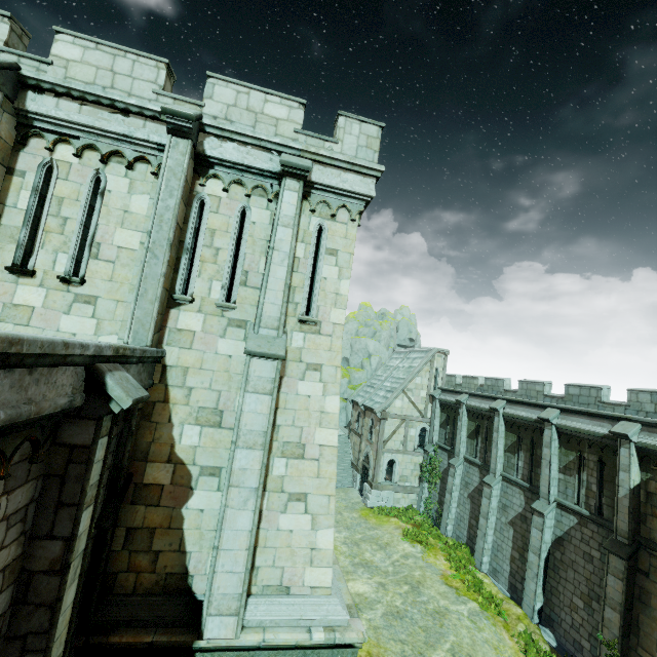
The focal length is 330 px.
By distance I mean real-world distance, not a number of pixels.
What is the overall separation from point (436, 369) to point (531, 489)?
12.4m

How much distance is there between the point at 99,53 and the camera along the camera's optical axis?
736 centimetres

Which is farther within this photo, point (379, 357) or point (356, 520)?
point (379, 357)

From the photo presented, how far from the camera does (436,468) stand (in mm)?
25875

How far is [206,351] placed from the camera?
7.44m

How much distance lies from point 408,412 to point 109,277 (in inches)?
974

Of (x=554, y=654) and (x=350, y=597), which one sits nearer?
(x=350, y=597)

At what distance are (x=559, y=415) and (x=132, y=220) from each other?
19.8 metres

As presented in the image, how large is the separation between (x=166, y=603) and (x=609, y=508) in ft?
55.4

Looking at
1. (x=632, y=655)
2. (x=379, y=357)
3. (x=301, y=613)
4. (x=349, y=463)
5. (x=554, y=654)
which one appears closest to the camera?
(x=301, y=613)

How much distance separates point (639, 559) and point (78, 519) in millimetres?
18297

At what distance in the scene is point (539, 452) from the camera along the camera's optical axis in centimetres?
1752

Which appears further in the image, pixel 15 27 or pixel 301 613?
pixel 15 27

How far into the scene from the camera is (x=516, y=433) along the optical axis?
63.0 ft

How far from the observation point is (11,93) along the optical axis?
6.80m

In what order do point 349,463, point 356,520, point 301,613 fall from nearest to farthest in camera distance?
point 301,613 < point 356,520 < point 349,463

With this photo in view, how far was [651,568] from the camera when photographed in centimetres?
1209

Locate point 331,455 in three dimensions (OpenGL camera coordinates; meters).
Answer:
(0.06, -2.95, -7.64)

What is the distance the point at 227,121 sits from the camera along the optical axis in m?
7.83

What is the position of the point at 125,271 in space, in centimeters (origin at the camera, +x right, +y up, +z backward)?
(-450, 126, -729)

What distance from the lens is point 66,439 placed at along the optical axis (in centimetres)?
419

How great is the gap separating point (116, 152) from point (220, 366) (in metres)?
5.39

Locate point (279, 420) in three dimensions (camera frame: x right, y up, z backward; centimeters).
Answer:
(-112, -210, -752)
